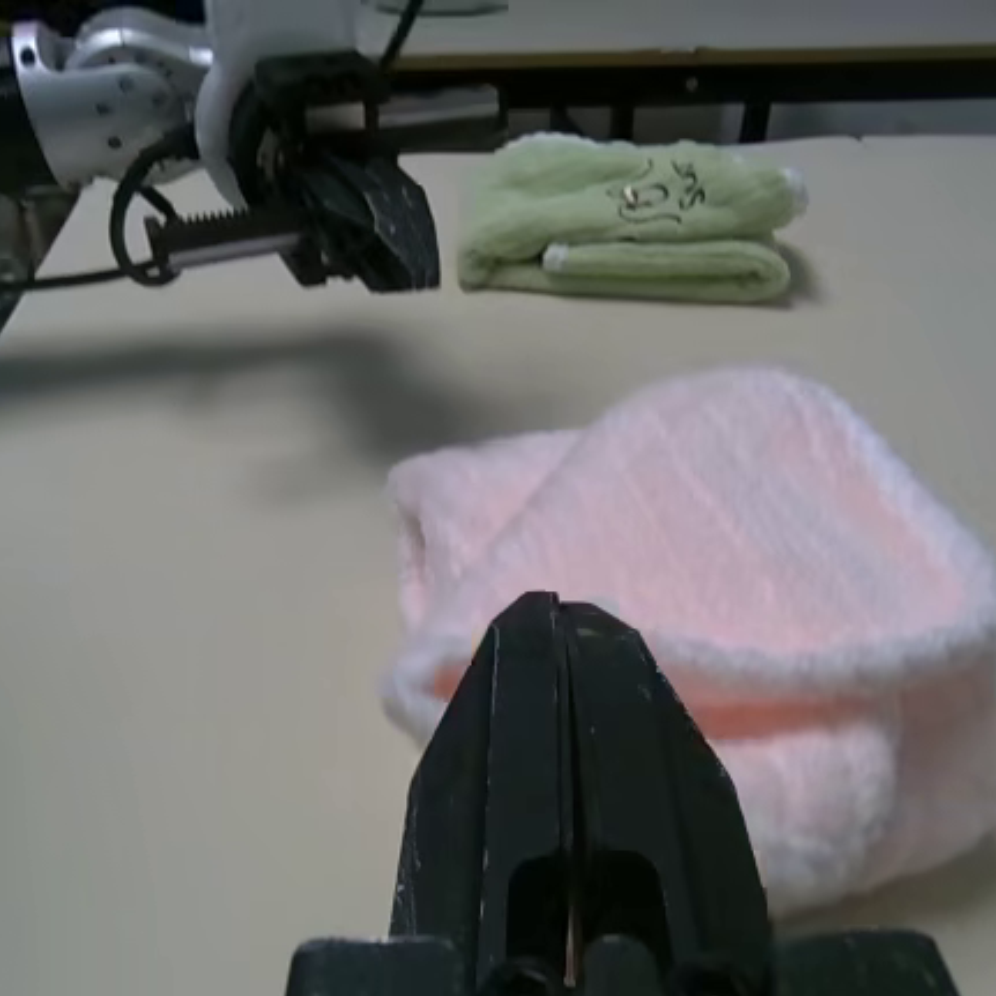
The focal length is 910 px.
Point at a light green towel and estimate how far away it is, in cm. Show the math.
Position in the image: (576, 218)
Endpoints: (470, 208), (779, 228)
Size in pixels = √((779 − 470)² + (228 − 208)²) = 310 px
Actual size ≈ 16.4 cm
Distance from the camera = focal length × actual size ÷ size in pixels = 910 × 16.4 ÷ 310 = 48.1 cm
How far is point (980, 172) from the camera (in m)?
0.69
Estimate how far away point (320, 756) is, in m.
0.23
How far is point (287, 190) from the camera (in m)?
0.32
